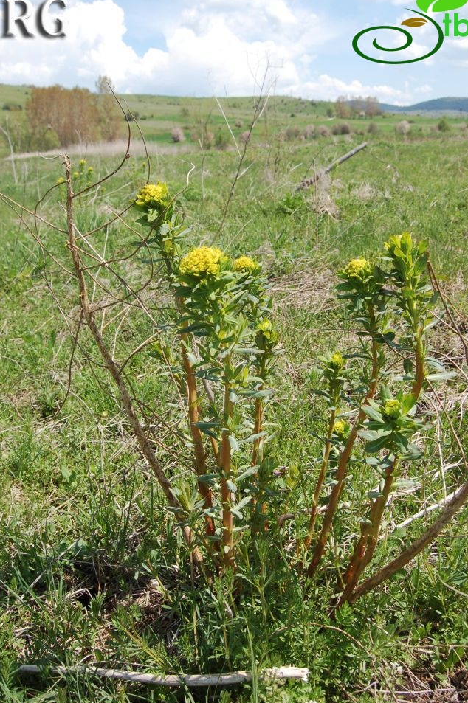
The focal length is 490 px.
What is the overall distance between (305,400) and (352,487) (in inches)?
30.3

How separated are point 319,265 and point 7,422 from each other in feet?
9.03

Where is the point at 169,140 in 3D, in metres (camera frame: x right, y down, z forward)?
(-3.98, -13.02, 30.44)

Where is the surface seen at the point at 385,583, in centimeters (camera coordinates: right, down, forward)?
(55, 84, 181)

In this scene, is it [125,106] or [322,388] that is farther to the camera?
[322,388]

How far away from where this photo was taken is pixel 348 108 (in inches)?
1293

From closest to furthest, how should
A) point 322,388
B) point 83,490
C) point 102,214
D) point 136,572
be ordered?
point 136,572 < point 83,490 < point 322,388 < point 102,214

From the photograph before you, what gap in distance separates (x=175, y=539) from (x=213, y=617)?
41 cm

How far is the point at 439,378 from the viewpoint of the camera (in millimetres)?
1337

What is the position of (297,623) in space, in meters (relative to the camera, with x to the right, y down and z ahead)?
(0.20, 0.85, 1.54)

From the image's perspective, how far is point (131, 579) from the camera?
1.93 m

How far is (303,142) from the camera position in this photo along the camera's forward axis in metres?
10.1

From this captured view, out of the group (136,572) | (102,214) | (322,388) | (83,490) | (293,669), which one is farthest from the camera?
(102,214)

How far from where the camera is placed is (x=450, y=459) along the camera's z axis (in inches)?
94.7

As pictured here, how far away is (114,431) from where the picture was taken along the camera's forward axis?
2.78m

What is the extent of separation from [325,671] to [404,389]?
169 cm

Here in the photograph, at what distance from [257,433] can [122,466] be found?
1123mm

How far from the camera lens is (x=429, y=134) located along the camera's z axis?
80.9 feet

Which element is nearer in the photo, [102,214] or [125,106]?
[125,106]

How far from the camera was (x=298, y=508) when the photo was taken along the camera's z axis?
1.95 m

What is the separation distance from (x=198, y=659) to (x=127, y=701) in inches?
9.5

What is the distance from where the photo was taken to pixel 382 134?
79.6 ft

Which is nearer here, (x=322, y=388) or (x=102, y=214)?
(x=322, y=388)
